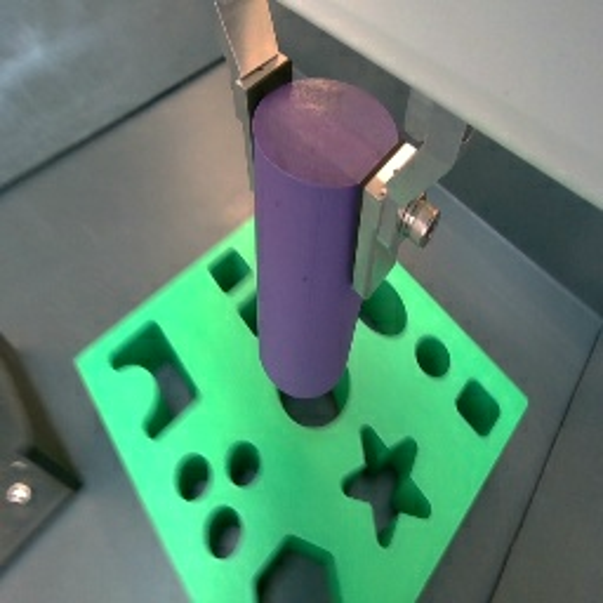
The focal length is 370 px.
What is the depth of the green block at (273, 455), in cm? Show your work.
Actual size ≈ 23.1 cm
Edges: (164, 541), (449, 317)
Size in the image = √((449 - 164)² + (541 - 317)²) = 362 px
Depth = focal length × actual size / size in the image = 370 × 23.1 / 362 = 23.6 cm
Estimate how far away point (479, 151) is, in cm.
38.6
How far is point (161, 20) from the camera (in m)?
0.449
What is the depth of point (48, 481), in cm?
24.3
